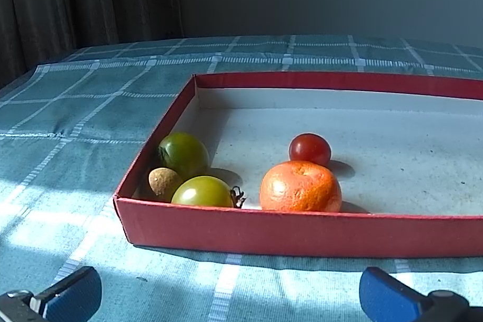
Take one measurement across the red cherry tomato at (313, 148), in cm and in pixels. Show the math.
Actual span: about 2.8 cm
Edge pixels: (290, 144), (331, 152)
Apparent span = sqrt((331 - 290)^2 + (152 - 144)^2) = 42 px
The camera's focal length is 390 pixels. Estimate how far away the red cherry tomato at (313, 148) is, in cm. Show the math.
Distance from the camera = focal length * actual span / apparent span = 390 * 2.8 / 42 = 26.0 cm
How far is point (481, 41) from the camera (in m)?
0.901
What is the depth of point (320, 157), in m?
0.248
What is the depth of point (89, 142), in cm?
32.4
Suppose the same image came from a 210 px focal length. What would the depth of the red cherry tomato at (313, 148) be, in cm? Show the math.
Distance from the camera = focal length * actual span / apparent span = 210 * 2.8 / 42 = 14.0 cm
